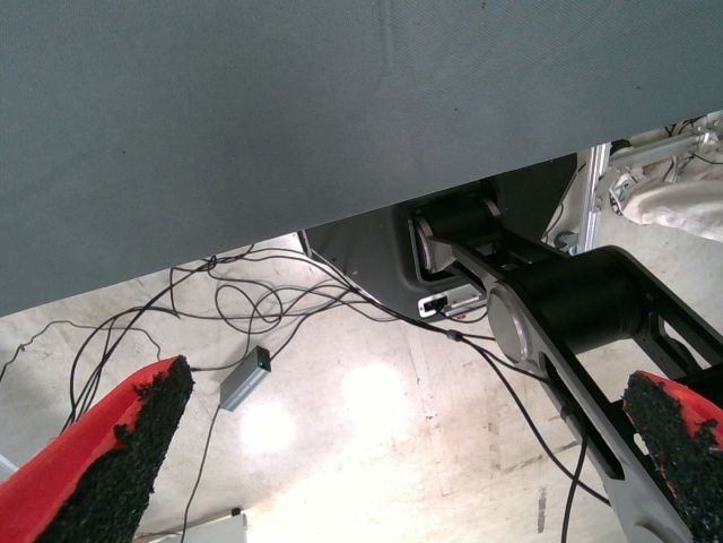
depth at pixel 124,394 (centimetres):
8
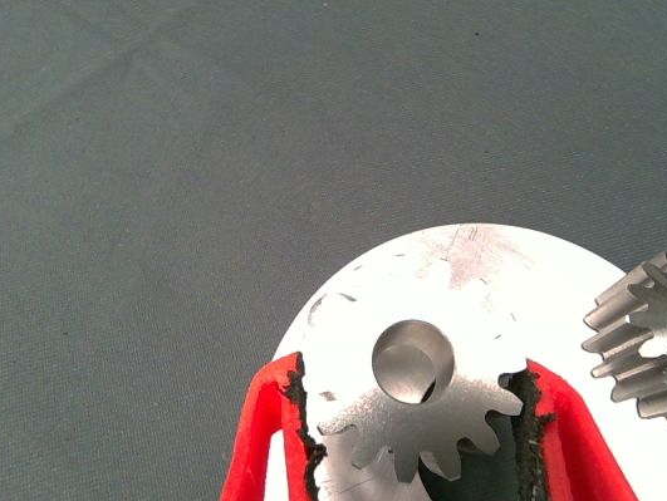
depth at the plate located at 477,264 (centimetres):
14
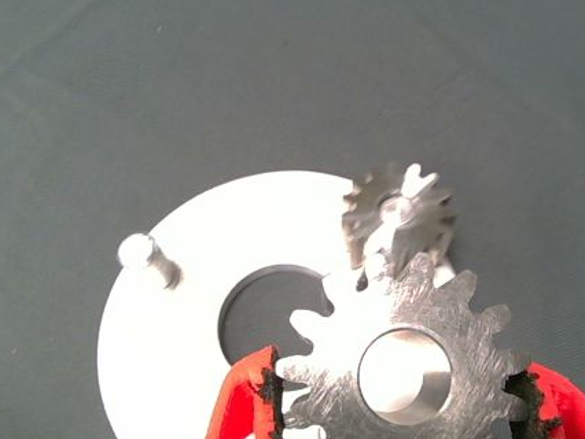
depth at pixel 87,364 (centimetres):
20
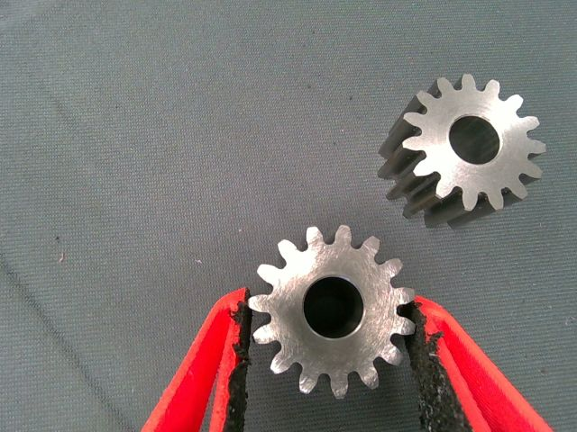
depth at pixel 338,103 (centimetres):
12
